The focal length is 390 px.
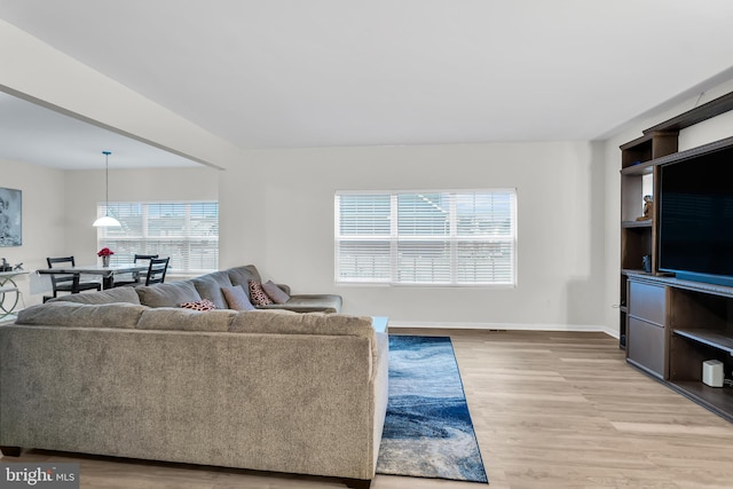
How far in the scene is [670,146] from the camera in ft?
12.2

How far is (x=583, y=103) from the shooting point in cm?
363

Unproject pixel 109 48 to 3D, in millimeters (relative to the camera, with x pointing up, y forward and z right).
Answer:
(1287, 2549, -1689)

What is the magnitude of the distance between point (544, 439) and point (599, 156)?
4.03 meters

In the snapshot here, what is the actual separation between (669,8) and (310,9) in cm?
193

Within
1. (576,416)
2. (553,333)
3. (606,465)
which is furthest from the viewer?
(553,333)

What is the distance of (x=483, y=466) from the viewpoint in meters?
2.13

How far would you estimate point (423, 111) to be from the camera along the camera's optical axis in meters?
3.84

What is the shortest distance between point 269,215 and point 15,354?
360 centimetres

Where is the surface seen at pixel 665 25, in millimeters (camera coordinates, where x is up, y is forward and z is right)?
(1277, 2266, 1749)

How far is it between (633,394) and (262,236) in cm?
456

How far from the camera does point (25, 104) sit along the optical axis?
12.2 ft

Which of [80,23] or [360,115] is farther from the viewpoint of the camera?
[360,115]

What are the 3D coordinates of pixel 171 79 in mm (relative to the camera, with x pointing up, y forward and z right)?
(1301, 3061, -1540)

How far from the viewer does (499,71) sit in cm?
291

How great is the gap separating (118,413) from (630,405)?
3413mm

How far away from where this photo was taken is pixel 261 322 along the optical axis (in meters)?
2.02

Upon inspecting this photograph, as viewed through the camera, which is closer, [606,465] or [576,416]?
[606,465]

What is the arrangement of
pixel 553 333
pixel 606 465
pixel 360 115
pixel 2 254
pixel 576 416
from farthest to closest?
1. pixel 2 254
2. pixel 553 333
3. pixel 360 115
4. pixel 576 416
5. pixel 606 465

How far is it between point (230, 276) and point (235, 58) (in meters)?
2.61

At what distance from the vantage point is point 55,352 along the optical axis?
2086mm

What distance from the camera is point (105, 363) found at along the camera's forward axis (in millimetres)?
2057
